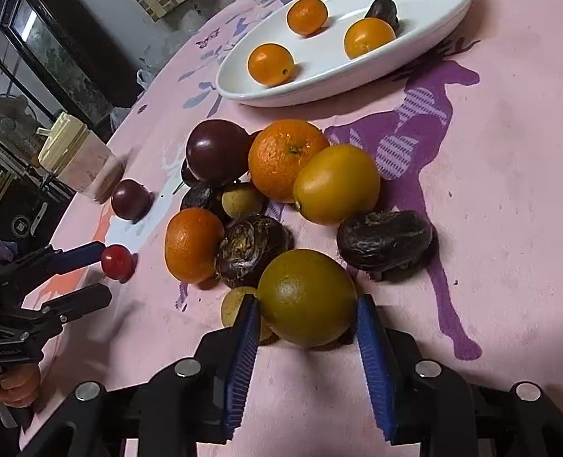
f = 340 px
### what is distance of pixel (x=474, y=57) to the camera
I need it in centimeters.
roughly 16.7 centimeters

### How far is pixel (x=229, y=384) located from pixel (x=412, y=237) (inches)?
roughly 3.1 inches

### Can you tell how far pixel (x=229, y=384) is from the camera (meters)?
roughly 0.075 meters

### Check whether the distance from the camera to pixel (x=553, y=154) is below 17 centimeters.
yes

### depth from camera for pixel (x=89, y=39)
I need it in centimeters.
roughly 128.6 centimeters

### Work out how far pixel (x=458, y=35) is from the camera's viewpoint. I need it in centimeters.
roughly 18.7 centimeters

